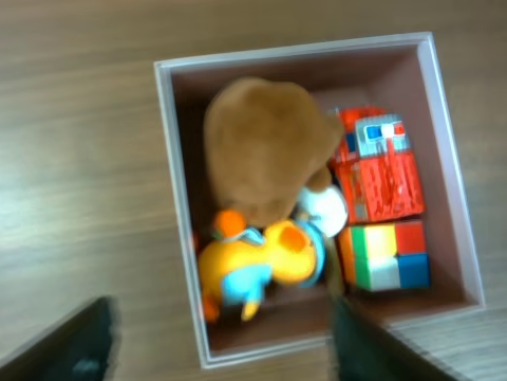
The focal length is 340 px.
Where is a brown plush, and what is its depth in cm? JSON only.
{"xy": [271, 137], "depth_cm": 22.7}
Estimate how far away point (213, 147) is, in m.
0.239
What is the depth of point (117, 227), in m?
0.297
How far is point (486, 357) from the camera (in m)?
0.318
